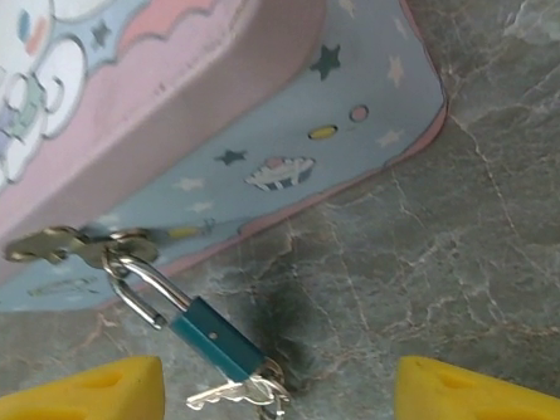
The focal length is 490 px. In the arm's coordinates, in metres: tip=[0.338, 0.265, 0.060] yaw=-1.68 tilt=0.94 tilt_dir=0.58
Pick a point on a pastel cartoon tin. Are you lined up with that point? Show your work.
Pastel cartoon tin: pixel (122, 86)
Spot straight below the gripper: (389, 360)
Offset right in the picture ≈ -0.004 m
Offset up in the picture ≈ 0.050 m
Picture right, in the arm's axes = (cos(yaw), sin(yaw)) = (cos(-1.68), sin(-1.68)) = (-0.109, -0.994)
Picture up, in the arm's axes = (-sin(yaw), cos(yaw)) = (0.994, -0.109)
Move = offset right × picture right + offset up × picture up = -0.004 × (-0.109, -0.994) + 0.050 × (0.994, -0.109) = (0.050, -0.001) m
Target = tip + move = (0.338, 0.265) + (0.050, -0.001) = (0.388, 0.264) m
Length of the move = √(0.050² + (-0.001)²) = 0.050 m
Lined up (within 0.02 m)? 0.050 ≥ 0.02, so no
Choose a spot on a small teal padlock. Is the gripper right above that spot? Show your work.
Small teal padlock: pixel (208, 333)
Spot straight below the gripper: (389, 360)
Offset right in the picture ≈ -0.034 m
Offset up in the picture ≈ 0.006 m
Picture right, in the arm's axes = (cos(yaw), sin(yaw)) = (cos(-1.68), sin(-1.68)) = (-0.109, -0.994)
Picture up, in the arm's axes = (-sin(yaw), cos(yaw)) = (0.994, -0.109)
Move = offset right × picture right + offset up × picture up = -0.034 × (-0.109, -0.994) + 0.006 × (0.994, -0.109) = (0.010, 0.033) m
Target = tip + move = (0.338, 0.265) + (0.010, 0.033) = (0.348, 0.298) m
Length of the move = √(0.010² + 0.033²) = 0.034 m
Lined up (within 0.02 m)? 0.034 ≥ 0.02, so no
